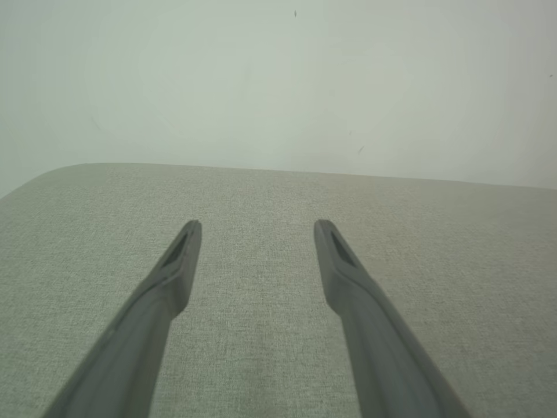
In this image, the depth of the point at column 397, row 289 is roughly 25.0 centimeters.
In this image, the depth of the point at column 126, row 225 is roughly 28.8 centimeters.
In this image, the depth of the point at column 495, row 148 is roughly 69.3 centimeters.
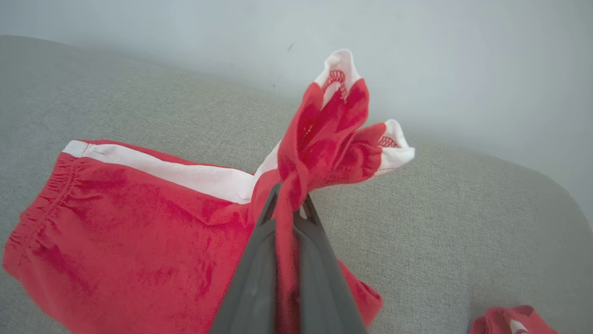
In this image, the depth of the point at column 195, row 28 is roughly 44.5 centimeters.
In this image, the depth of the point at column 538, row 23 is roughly 29.4 centimeters.
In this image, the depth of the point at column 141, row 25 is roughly 46.7 centimeters.
